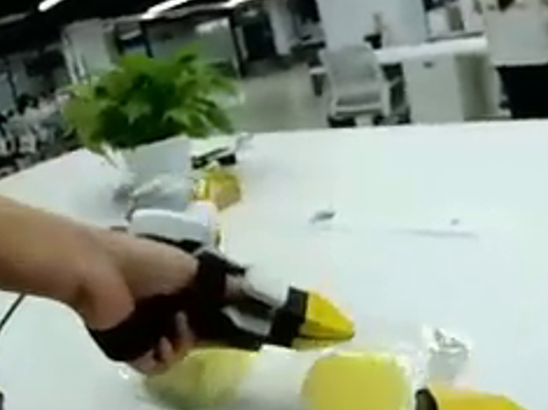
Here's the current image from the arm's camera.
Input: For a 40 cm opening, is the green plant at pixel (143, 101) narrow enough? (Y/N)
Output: Y
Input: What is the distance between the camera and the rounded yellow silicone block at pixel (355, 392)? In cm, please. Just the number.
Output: 30.9
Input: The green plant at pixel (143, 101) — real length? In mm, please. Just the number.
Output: 360
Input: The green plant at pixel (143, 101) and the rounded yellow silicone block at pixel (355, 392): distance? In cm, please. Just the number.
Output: 77.5
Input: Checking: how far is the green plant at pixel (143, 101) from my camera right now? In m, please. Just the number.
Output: 0.980
